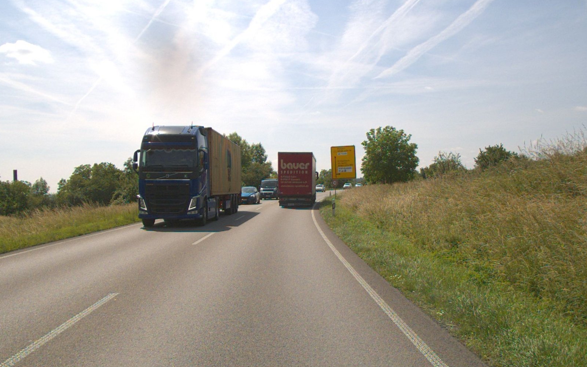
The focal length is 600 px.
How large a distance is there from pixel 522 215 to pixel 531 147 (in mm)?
5182

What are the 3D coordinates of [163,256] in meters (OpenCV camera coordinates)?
(-2.87, 1.54, 13.07)

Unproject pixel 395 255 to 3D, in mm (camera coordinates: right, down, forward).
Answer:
(2107, 1430, 12391)

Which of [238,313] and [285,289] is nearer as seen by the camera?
[238,313]

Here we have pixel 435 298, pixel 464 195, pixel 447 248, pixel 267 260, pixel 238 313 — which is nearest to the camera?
pixel 238 313

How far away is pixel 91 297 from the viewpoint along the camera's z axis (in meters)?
8.13

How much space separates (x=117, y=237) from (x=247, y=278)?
380 inches

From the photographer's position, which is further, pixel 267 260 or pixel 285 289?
pixel 267 260

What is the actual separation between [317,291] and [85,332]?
376 centimetres

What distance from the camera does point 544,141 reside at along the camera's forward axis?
13.9 m

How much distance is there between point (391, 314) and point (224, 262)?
18.4 ft

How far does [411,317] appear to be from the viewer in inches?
283

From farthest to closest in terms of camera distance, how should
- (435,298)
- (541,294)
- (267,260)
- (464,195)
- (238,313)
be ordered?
(464,195)
(267,260)
(541,294)
(435,298)
(238,313)

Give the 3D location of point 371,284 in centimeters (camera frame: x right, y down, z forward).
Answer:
(125, 155, 958)

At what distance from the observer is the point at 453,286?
869 cm

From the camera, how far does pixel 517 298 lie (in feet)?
27.3

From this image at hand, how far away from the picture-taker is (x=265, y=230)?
2128 cm

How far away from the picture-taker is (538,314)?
7302 mm

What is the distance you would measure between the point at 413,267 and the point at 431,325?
4.06 meters

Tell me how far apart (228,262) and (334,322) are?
559cm

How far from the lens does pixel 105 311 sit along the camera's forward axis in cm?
731

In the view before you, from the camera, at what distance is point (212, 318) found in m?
6.94

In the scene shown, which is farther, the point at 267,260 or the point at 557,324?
the point at 267,260
